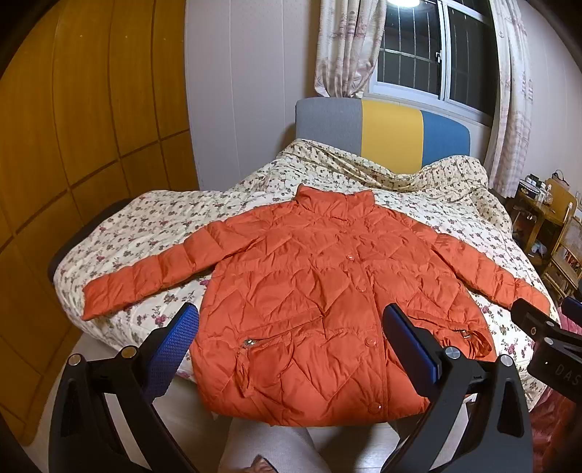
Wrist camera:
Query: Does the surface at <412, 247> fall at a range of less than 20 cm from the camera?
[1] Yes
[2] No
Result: [2] No
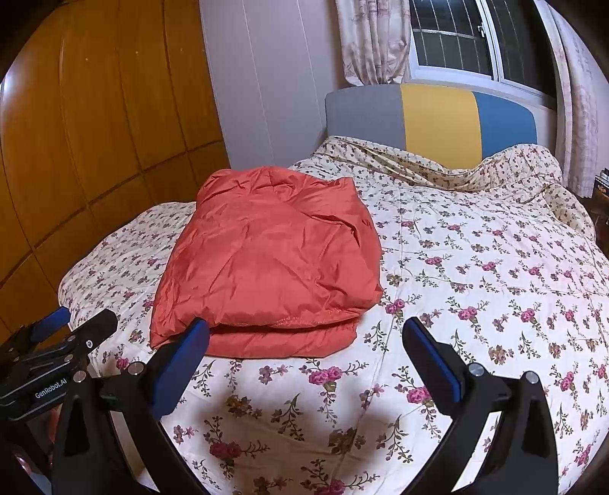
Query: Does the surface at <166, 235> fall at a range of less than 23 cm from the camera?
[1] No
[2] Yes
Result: [1] No
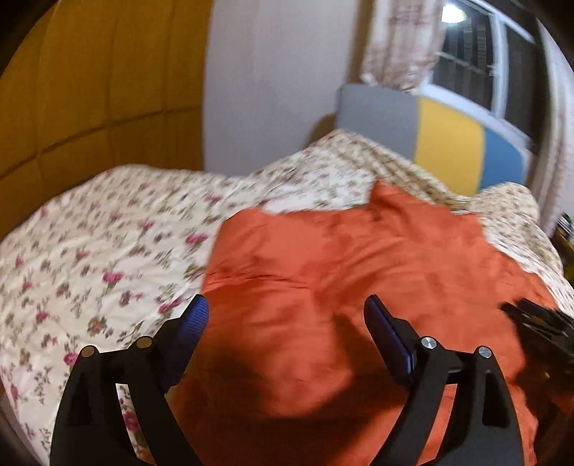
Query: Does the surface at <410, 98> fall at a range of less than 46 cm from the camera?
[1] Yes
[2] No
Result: [2] No
